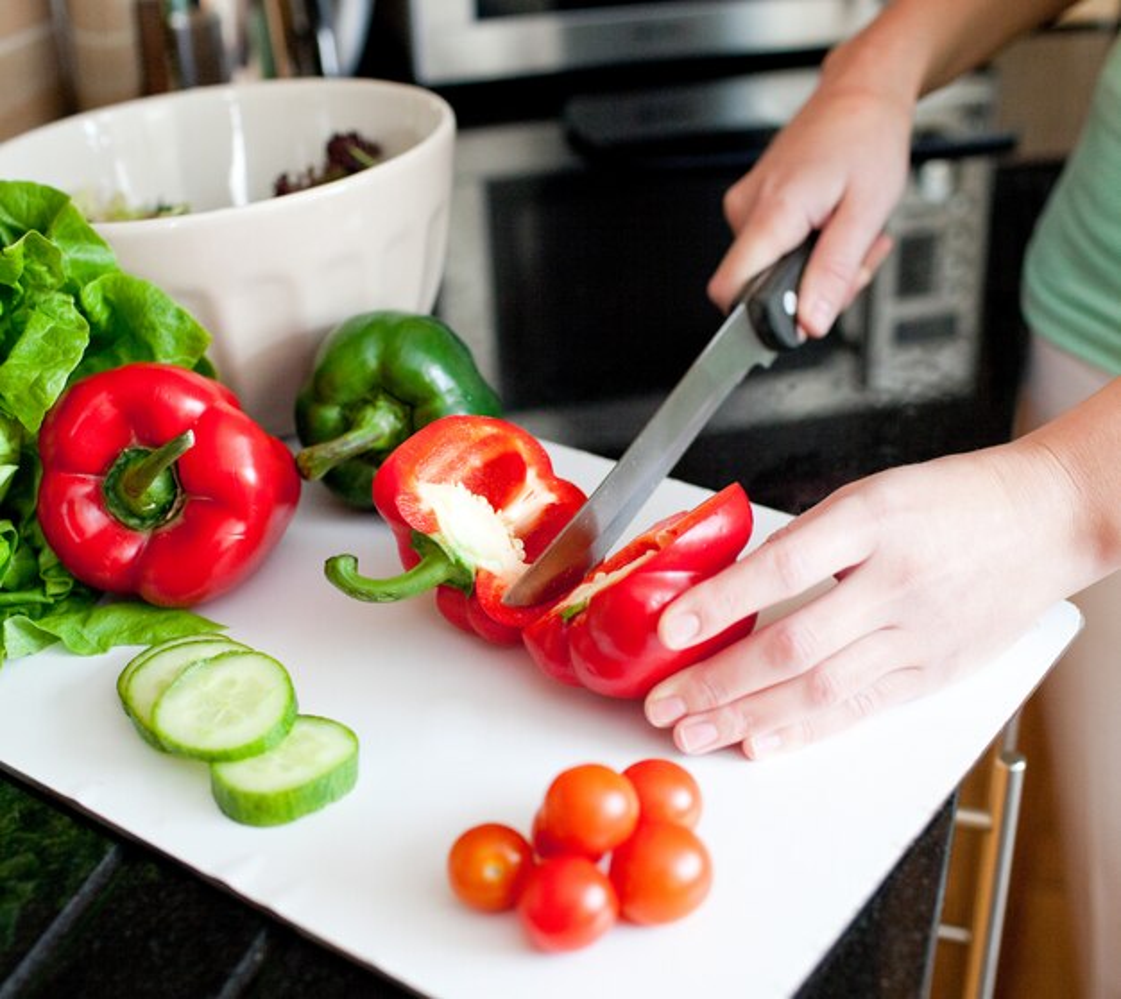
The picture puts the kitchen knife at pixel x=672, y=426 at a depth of 74.6 centimetres.
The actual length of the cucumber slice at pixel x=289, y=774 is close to 4.6 centimetres.
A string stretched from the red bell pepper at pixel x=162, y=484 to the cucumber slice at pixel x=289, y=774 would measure 13.6 centimetres.
